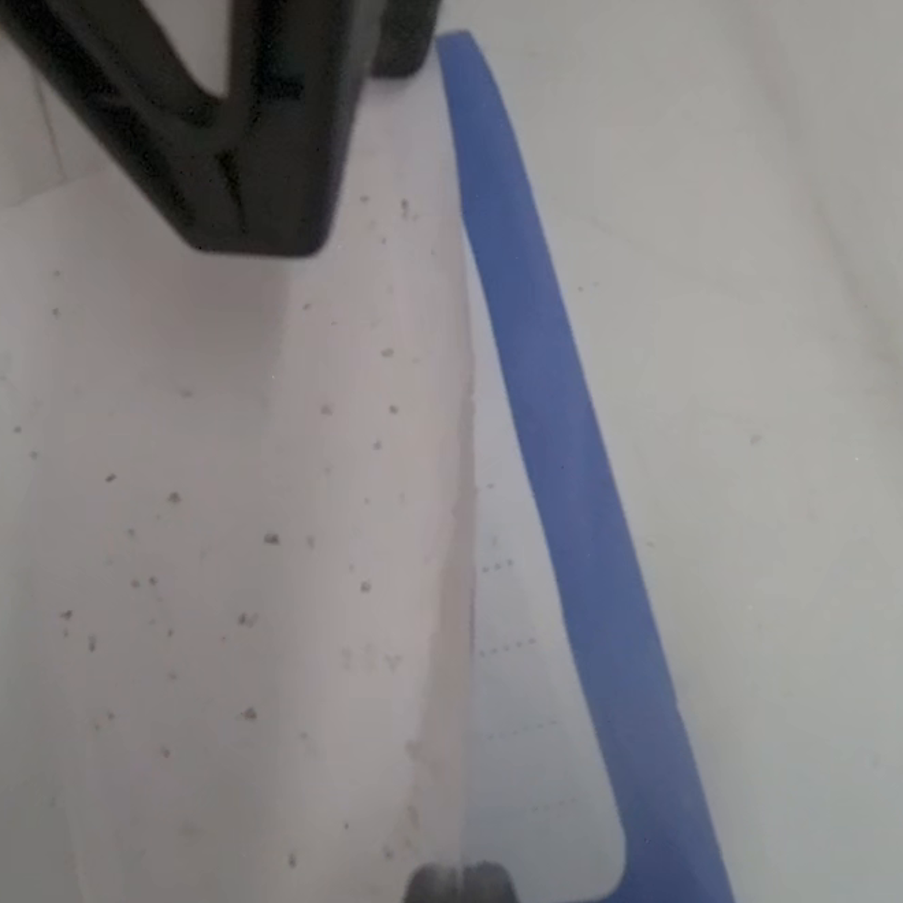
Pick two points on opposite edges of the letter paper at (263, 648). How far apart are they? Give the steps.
True span ≈ 8.5 cm
Opposite edges: (61, 707), (633, 543)
Span in pixels = √((633 − 61)² + (707 − 543)²) = 595 px
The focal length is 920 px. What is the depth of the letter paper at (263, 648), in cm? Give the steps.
Depth = focal length × true span / span in pixels = 920 × 8.5 / 595 = 13.1 cm
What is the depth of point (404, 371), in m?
0.12
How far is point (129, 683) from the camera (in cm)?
13.1
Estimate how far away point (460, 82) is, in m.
0.13
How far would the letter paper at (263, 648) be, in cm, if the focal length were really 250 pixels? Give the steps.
Depth = focal length × true span / span in pixels = 250 × 8.5 / 595 = 3.6 cm
